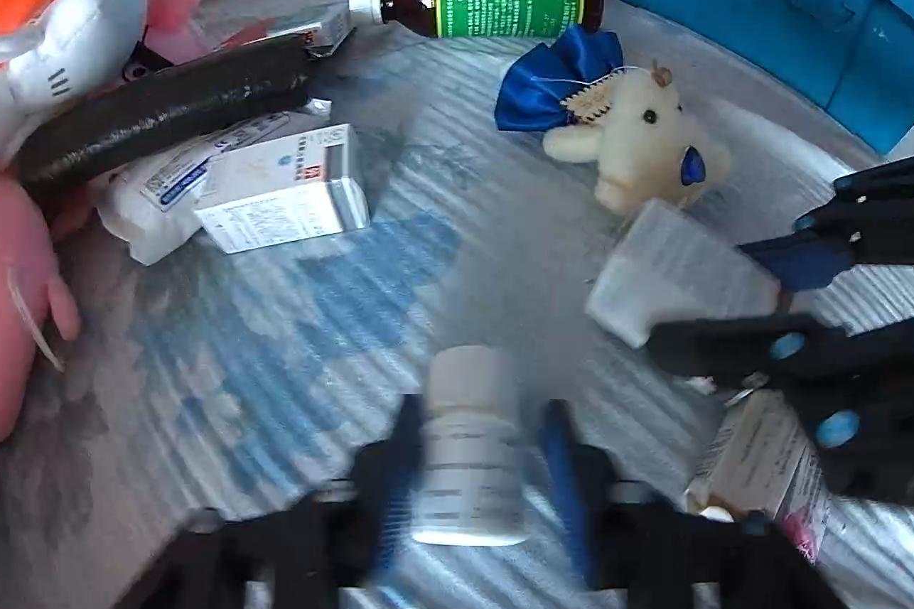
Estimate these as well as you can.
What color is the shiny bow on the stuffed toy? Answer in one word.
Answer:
Blue
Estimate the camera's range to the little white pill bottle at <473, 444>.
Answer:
The depth is 4.0 inches.
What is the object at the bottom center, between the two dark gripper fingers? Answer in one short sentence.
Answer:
It is a small white plastic bottle with a white cap.
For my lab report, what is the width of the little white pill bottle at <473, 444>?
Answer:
Around 1.0 inches across.
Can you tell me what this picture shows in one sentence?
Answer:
Black robotic grippers are working over a shiny, patterned cloth-like surface scattered with bottles, small printed boxes, a stuffed toy and other items.
